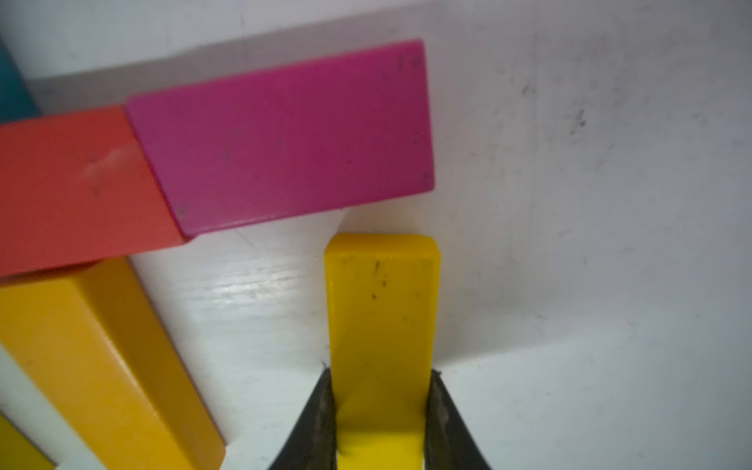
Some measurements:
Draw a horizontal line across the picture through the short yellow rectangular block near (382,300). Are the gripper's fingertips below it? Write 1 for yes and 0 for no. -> 1.
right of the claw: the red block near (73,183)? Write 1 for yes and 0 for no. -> 0
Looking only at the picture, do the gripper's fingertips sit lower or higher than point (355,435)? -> In the picture, the gripper's fingertips appear higher than point (355,435).
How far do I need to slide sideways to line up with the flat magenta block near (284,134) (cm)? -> 1.9 centimetres left, more or less.
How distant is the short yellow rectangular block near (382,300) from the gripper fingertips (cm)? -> I estimate 4.2 centimetres.
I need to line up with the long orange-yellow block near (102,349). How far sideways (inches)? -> Approximately 2.9 inches left.
